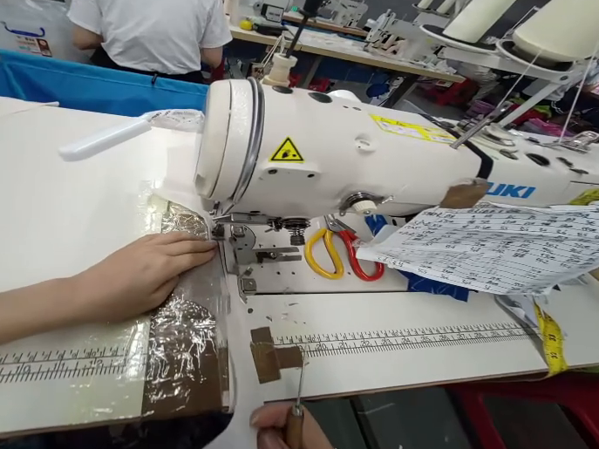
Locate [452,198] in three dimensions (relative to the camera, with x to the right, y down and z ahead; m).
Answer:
(0.111, -0.028, 0.231)

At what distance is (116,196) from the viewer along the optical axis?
0.320 m

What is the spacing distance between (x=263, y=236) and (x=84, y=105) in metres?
0.664

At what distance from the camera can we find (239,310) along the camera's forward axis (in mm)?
298

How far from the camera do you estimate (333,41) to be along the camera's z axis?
1.370 metres

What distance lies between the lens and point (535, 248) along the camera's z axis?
1.054ft

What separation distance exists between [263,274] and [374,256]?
12.9 cm

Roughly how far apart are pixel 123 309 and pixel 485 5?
0.648 metres

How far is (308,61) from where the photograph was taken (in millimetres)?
1464

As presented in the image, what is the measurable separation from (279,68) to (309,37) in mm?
1538

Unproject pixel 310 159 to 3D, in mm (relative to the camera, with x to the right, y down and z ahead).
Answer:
(6, -53, 168)

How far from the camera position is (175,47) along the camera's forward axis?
713 mm

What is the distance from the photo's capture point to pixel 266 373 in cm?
28.1

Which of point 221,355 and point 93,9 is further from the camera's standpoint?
point 93,9

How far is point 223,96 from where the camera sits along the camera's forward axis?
142 millimetres

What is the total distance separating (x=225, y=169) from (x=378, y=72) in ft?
6.781

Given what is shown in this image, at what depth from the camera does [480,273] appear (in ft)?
1.145

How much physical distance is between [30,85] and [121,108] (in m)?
0.234

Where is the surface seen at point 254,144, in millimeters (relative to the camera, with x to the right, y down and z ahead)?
(-26, -61, 150)
